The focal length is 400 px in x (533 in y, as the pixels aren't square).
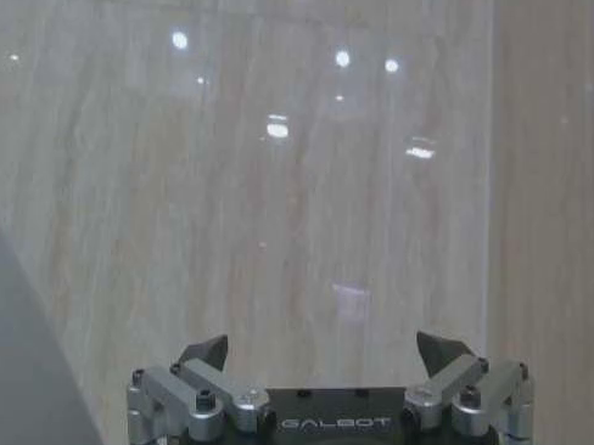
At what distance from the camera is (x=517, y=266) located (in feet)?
1.686

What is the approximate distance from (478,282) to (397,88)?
0.877 ft

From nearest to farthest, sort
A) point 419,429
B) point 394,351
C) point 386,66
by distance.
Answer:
point 419,429 < point 394,351 < point 386,66

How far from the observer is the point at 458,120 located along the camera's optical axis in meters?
0.628

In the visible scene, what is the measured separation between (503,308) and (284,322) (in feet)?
1.037

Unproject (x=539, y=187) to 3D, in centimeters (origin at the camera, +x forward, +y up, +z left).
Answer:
(46.8, 3.2, -29.6)

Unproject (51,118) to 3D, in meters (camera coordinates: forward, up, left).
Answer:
(0.698, 0.135, 0.422)

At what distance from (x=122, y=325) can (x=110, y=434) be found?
122mm

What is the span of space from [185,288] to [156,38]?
341 millimetres

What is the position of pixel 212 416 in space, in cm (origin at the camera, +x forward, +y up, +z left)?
(12.2, -4.5, 2.6)

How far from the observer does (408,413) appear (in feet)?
0.409

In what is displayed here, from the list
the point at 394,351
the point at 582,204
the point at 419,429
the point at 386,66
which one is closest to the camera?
the point at 419,429

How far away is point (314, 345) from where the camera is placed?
0.587 metres

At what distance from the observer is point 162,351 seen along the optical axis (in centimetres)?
61.5

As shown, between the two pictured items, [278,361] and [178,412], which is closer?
[178,412]

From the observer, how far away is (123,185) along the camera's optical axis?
2.198 ft

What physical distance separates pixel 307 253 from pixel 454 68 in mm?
335

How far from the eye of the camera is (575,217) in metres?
0.391

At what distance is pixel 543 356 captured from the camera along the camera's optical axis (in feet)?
1.414

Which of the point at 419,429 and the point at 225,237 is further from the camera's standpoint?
the point at 225,237

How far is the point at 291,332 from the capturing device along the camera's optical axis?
1.955 ft

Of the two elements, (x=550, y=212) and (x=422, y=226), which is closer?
(x=550, y=212)

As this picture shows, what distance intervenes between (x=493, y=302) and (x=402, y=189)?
0.598ft
